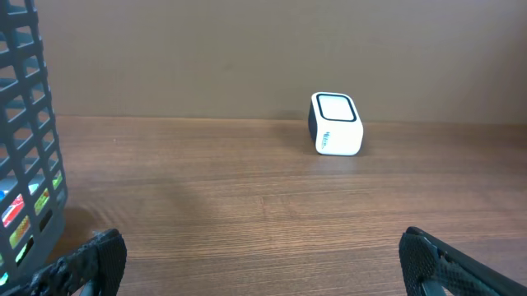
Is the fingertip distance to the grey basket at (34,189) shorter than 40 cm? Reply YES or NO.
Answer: YES.
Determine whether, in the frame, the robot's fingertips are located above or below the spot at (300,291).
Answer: Above.
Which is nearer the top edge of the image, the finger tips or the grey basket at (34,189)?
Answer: The grey basket at (34,189).
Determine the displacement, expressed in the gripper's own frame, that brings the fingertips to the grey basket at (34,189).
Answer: 21.4 cm left, 7.0 cm down, 13.3 cm forward.
